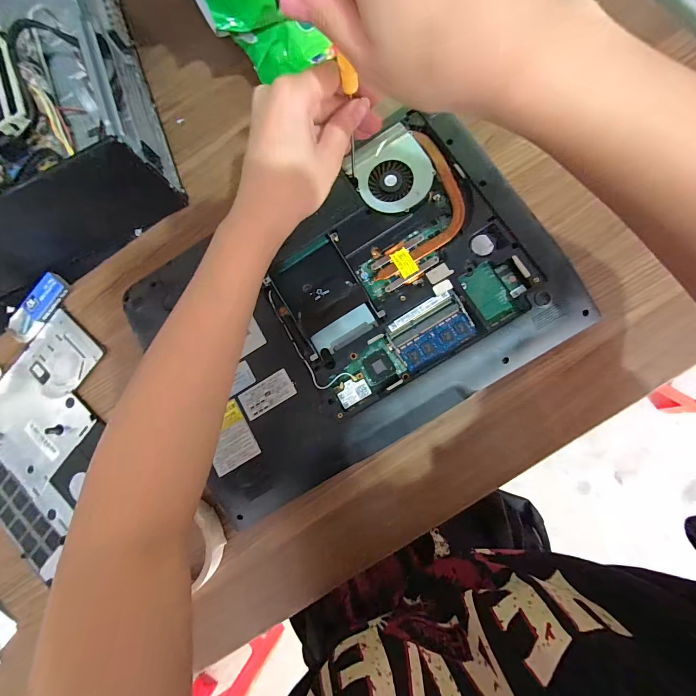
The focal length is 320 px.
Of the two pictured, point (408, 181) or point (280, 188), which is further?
point (408, 181)

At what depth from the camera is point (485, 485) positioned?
0.292 m

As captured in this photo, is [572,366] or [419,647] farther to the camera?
[572,366]

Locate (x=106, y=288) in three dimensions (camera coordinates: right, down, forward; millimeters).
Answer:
(-280, -69, 368)

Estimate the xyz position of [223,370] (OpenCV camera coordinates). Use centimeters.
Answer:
(-8.3, 1.5, 21.2)

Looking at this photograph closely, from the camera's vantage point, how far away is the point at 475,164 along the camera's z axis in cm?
28.7

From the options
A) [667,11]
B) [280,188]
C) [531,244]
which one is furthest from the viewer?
[667,11]

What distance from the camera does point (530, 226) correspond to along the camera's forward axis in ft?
0.903

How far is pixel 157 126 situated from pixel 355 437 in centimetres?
42.2

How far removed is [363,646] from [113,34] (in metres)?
0.606

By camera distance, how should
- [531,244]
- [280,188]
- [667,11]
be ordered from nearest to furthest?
[280,188]
[531,244]
[667,11]

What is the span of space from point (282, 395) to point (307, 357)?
41 mm

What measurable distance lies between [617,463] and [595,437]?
8.8cm

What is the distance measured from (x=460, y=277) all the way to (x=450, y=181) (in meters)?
0.093

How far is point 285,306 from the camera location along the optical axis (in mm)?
300

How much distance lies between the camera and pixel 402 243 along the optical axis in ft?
0.983

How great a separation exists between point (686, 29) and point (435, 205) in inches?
12.09

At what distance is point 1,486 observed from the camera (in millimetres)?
354

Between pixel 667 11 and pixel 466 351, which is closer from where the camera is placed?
pixel 466 351

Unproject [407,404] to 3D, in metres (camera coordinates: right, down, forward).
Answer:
(0.052, 0.050, 0.278)

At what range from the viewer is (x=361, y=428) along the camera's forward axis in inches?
11.03

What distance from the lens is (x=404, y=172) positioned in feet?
0.991

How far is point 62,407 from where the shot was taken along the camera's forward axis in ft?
1.155
